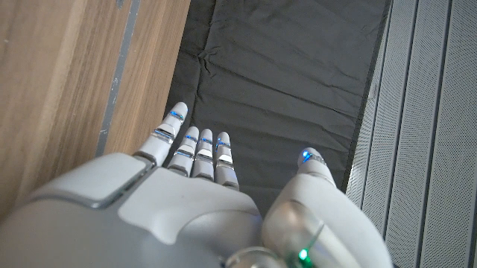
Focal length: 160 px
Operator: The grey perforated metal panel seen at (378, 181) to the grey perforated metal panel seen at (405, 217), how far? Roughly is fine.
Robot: About 26 cm.
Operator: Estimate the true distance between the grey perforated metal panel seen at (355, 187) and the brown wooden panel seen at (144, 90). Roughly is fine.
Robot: About 178 cm.
